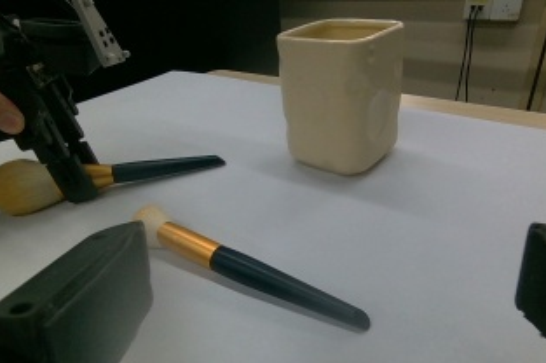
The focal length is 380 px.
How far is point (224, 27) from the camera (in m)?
1.17
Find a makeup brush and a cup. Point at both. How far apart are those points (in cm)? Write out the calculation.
Makeup brush: pixel (168, 234), depth ≈ 24.4 cm
Cup: pixel (341, 54), depth ≈ 25.9 cm
Gap across the image ≈ 16.6 cm
Depth gap = 25.9 − 24.4 = 1.5 cm
Straight-line distance = √(gap across the image² + depth gap²) = √(16.6² + 1.5²) = 16.7 cm
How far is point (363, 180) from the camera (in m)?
0.31
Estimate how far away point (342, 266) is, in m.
0.23
